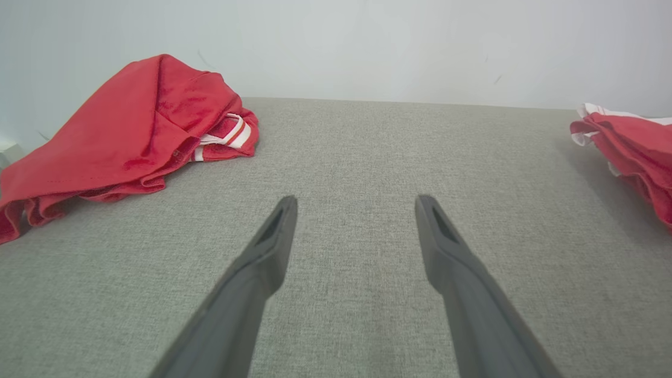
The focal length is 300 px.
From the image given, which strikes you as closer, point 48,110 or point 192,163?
point 192,163

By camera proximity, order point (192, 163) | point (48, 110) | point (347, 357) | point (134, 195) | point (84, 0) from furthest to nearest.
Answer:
point (48, 110) > point (84, 0) > point (192, 163) > point (134, 195) > point (347, 357)

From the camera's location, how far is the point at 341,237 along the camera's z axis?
209mm

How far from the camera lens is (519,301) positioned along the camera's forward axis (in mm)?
168

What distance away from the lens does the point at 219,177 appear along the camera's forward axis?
27.2 centimetres

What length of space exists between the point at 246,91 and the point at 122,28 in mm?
255

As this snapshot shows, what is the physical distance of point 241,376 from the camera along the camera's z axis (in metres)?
0.066

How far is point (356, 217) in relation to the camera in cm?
22.3

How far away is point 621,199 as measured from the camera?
22.8 centimetres

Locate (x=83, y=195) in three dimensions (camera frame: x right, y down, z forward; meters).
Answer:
(-0.209, 0.006, 0.243)

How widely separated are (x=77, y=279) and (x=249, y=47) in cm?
50.0

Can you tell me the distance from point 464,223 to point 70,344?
26.3 cm

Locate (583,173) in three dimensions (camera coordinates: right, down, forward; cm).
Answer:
(23.6, -1.5, 25.7)

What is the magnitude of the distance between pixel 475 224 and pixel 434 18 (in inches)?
17.84

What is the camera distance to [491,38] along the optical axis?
51.9cm

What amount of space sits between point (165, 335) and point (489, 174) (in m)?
0.274

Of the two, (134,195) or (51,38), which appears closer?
(134,195)

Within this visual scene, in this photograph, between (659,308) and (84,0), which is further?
(84,0)

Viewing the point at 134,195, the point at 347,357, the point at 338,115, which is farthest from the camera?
the point at 338,115

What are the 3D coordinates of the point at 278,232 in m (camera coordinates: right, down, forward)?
(-0.017, 0.013, 0.089)

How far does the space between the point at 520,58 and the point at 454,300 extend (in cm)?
62.6

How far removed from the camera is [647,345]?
0.145 meters

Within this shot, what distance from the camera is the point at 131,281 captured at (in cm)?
19.3
